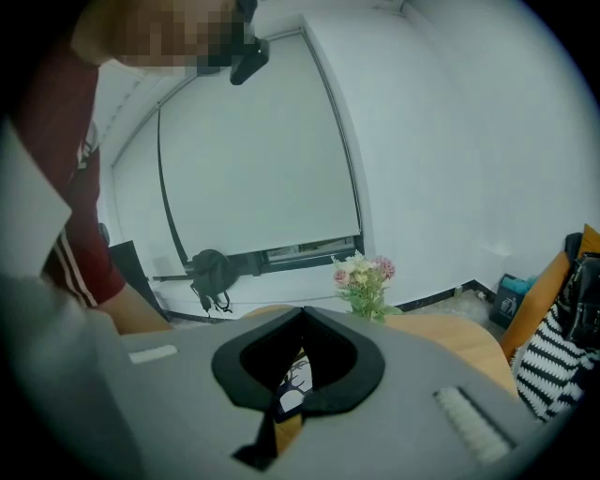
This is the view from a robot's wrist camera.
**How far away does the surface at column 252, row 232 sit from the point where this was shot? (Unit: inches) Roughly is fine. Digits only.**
42

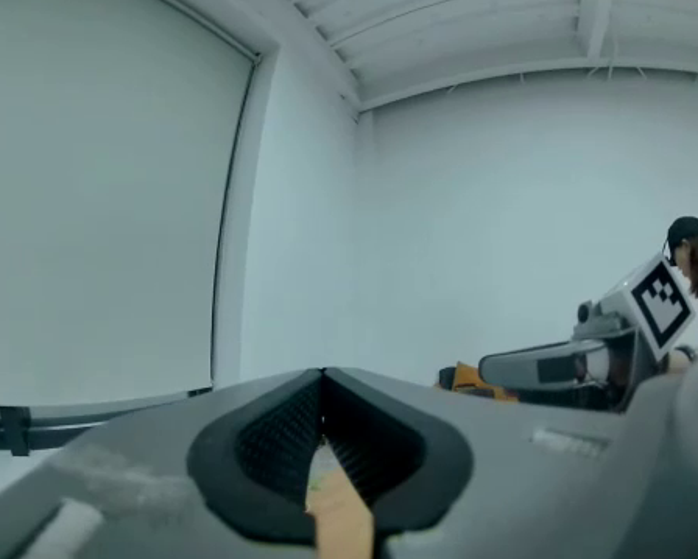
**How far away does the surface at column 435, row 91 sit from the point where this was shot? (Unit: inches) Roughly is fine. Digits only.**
61

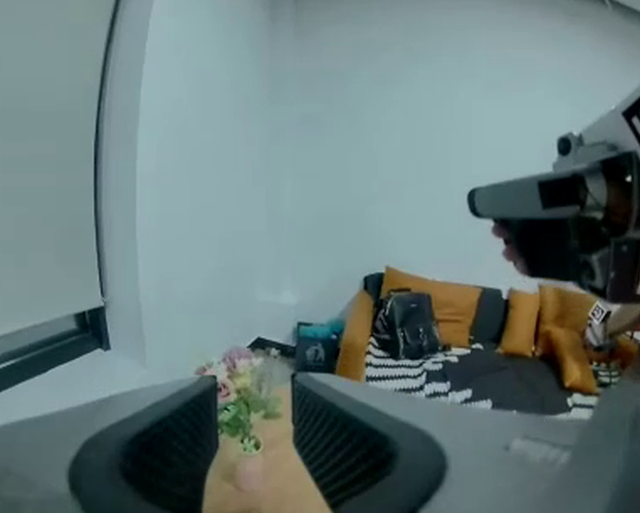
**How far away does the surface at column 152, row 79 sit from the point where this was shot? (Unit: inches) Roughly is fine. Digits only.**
23

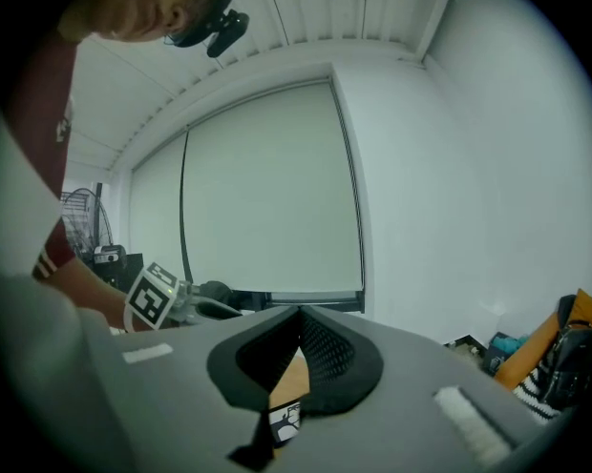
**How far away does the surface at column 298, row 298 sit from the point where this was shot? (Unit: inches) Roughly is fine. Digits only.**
54

